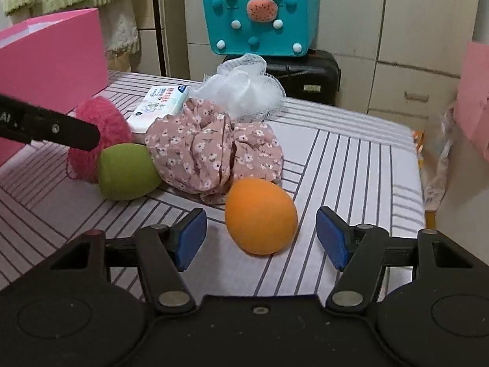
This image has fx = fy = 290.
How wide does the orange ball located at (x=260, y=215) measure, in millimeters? I'd say 37mm.
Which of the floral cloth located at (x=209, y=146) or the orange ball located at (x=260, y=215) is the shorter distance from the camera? The closer one is the orange ball.
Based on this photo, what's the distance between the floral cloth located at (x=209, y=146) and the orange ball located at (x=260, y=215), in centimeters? The distance is about 6.3cm.
